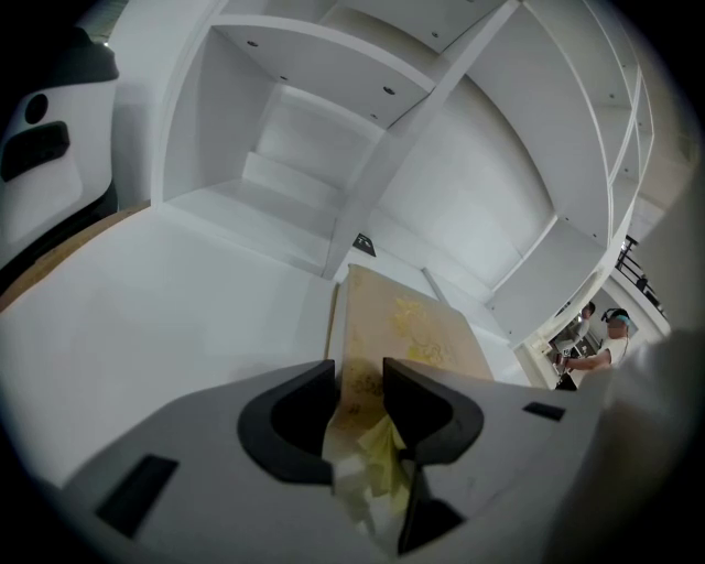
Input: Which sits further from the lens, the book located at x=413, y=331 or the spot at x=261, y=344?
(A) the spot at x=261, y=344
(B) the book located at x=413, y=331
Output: B
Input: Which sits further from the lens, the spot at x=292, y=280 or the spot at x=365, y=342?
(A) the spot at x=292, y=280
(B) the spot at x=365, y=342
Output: A
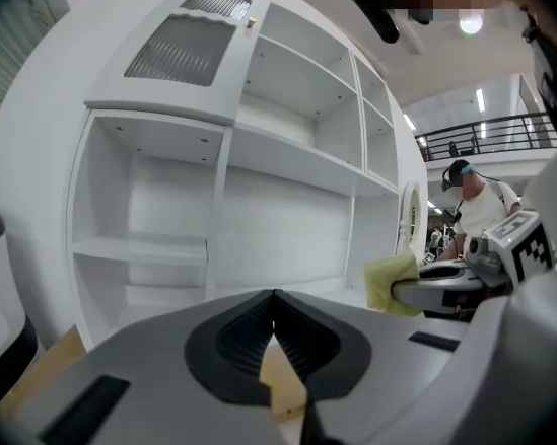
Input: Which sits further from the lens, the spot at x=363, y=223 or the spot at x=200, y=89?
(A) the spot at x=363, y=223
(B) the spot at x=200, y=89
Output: A
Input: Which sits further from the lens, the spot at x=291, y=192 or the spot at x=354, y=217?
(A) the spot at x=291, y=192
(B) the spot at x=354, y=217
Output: B
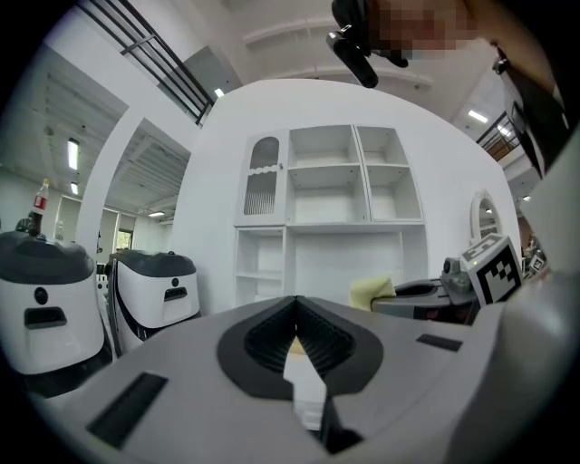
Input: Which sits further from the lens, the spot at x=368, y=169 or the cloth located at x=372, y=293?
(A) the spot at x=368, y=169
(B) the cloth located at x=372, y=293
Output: A
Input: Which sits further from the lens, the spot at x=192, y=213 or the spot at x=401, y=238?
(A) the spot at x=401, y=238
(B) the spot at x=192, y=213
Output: B
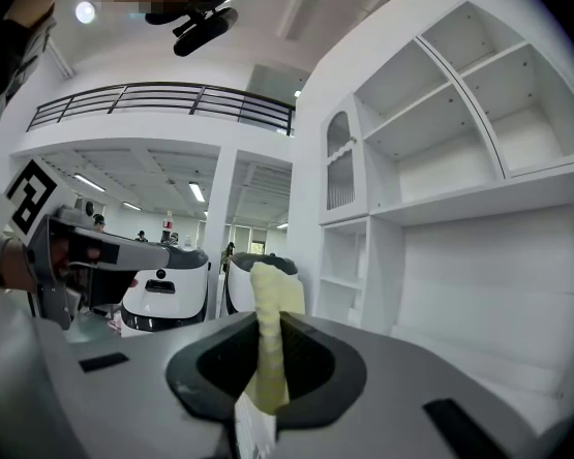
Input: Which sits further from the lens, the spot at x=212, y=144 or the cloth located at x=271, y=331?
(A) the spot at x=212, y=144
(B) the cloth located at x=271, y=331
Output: A
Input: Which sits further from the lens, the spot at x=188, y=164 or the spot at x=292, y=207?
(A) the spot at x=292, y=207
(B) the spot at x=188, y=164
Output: B
